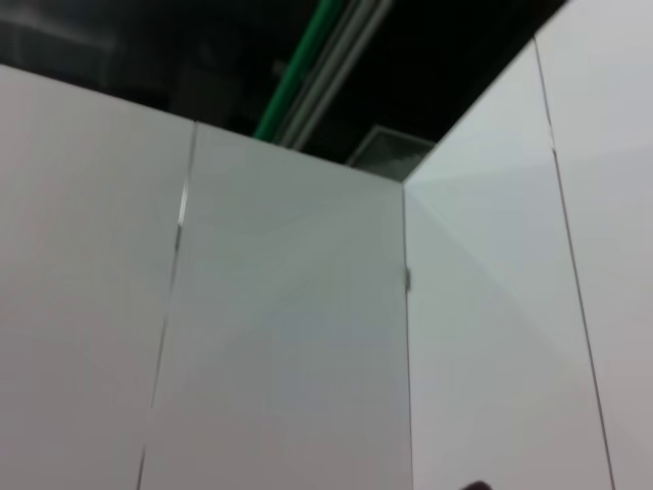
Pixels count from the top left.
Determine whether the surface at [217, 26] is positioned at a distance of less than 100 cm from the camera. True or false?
false

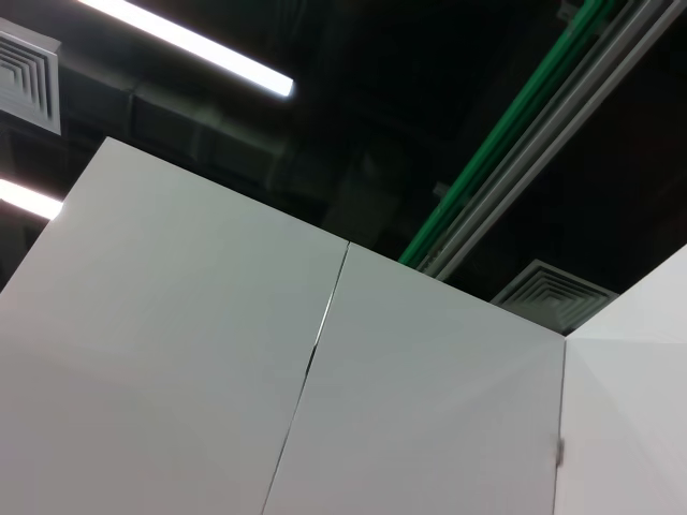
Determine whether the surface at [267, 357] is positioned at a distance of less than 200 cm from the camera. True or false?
true

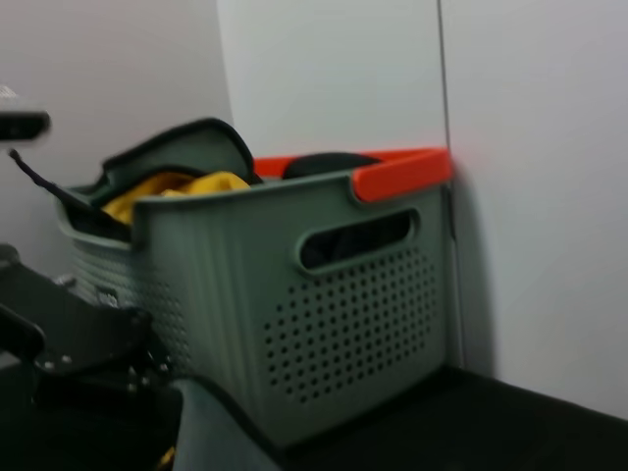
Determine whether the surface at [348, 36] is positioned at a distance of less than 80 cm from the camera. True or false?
true

